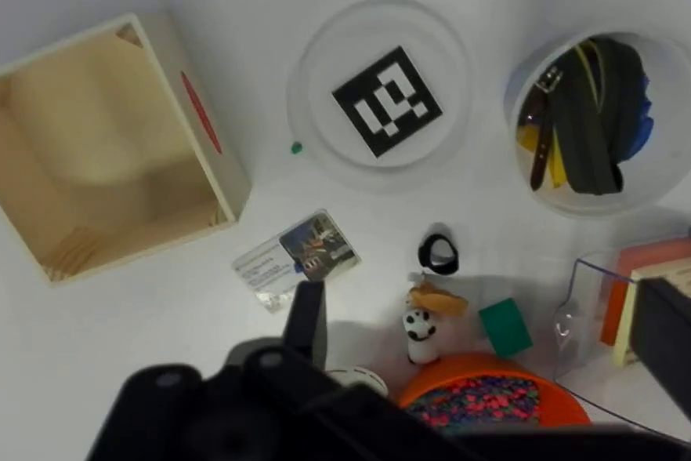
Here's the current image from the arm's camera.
Measuring how far the tan toy @ 436,299 is from the card @ 301,258, with the tape's end hooked on the card @ 301,258, which way does the tape run across the photo: left or right?
=> Right.
If the green block @ 506,328 were pushed to the right in the image, would it end up nearer the photo's centre?
=> No.
Seen from in front of a backlit sign showing this photo, does the card @ 301,258 appear to the right or left of the green block @ 506,328?
=> Left.
If the tan toy @ 436,299 and the lid @ 309,86 traded places in a tray, with the lid @ 309,86 moving to where the tan toy @ 436,299 is, which way in the image would the lid @ 309,86 move, left or right?
=> Right.
